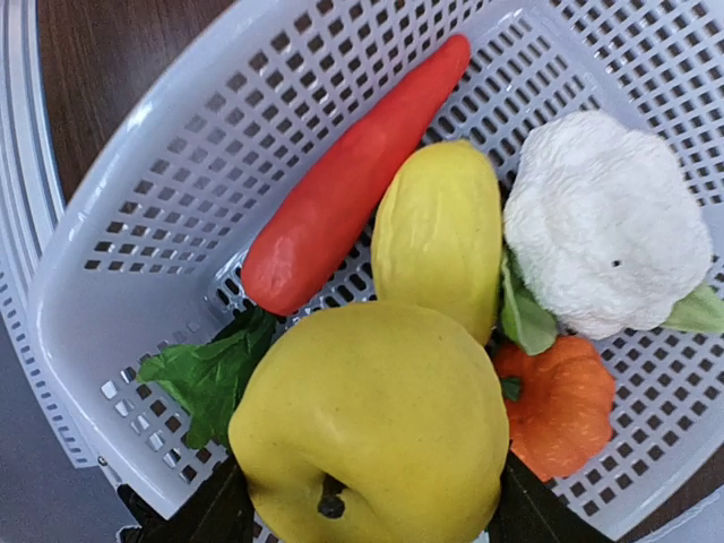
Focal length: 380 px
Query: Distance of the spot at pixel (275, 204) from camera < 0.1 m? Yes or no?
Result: no
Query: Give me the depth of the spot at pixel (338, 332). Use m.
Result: about 0.081 m
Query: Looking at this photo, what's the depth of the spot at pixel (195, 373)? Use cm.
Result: about 16.1 cm
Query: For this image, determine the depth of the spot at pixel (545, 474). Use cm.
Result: about 14.6 cm
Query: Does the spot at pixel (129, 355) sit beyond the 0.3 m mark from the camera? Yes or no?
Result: no
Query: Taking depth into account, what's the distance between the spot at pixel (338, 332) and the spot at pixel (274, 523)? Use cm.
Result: about 5.4 cm
